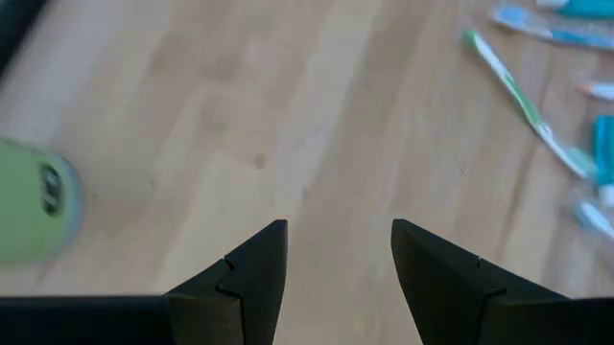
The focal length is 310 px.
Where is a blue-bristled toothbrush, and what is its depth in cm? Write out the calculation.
Pixel: (577, 159)
Endpoints: (464, 35), (591, 176)
Size in the image = √((591 - 464)² + (176 - 35)²) = 190 px
Actual size ≈ 18.7 cm
Depth = focal length · actual size / size in the image = 310 · 18.7 / 190 = 30.5 cm
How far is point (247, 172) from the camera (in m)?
0.282
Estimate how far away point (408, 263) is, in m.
0.092
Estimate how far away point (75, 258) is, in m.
0.259
